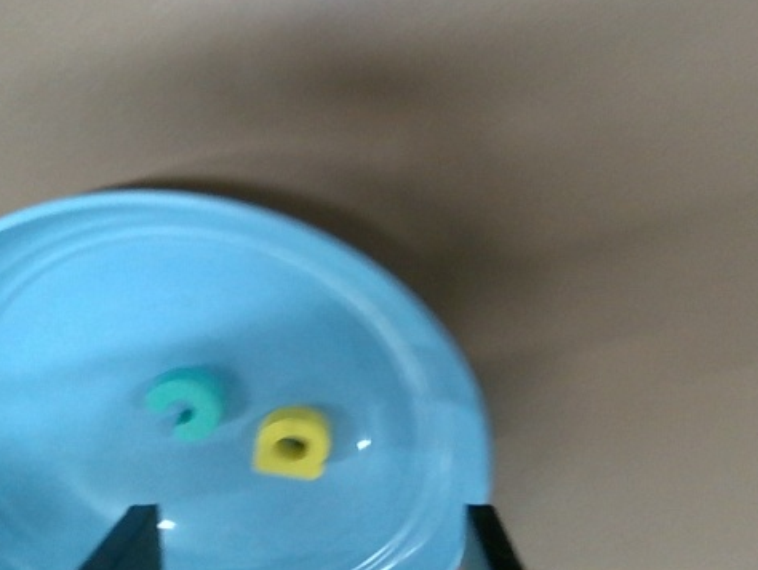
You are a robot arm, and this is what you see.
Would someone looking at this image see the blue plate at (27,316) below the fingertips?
no
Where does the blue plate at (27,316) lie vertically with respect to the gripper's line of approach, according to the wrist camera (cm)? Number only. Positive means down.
-5.2
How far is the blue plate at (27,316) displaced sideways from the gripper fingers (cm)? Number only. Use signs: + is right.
-9.0
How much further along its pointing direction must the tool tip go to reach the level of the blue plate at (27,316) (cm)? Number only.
3.2
